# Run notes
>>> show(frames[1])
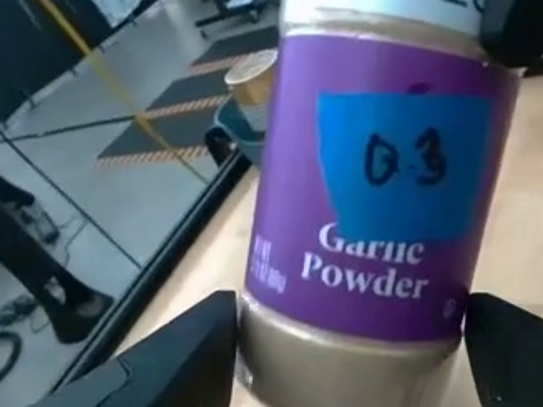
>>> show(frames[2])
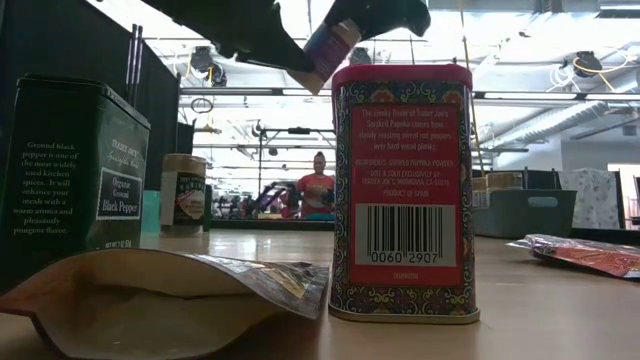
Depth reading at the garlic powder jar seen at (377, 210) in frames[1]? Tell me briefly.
Depth: 8.7 cm.
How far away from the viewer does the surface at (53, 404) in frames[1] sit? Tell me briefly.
Its depth is about 6.3 cm.
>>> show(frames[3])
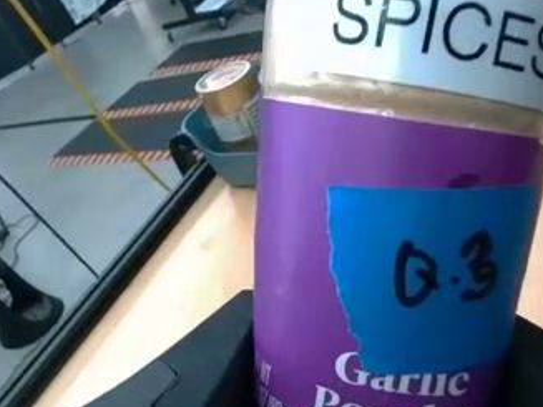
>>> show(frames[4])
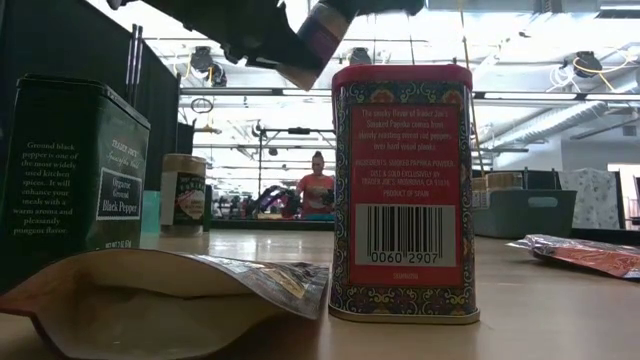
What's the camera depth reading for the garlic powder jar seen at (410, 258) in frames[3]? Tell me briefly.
It's 6.6 cm away.
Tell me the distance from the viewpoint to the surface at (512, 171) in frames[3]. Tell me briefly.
6.7 cm.
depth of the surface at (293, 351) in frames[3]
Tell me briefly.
The surface at (293, 351) in frames[3] sits about 7.3 cm away.
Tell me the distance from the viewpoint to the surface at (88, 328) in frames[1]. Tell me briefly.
I'd estimate 201.4 cm.
